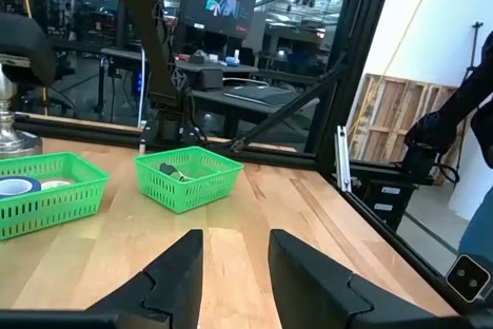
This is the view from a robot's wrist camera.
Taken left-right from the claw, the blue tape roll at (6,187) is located 24.6 cm to the left.
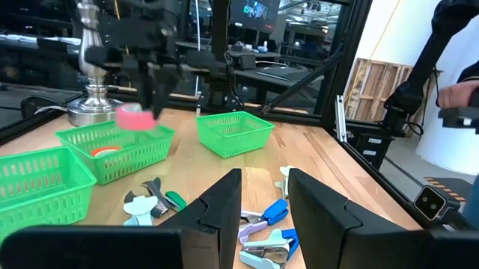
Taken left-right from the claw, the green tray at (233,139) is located 2.7 cm to the left.
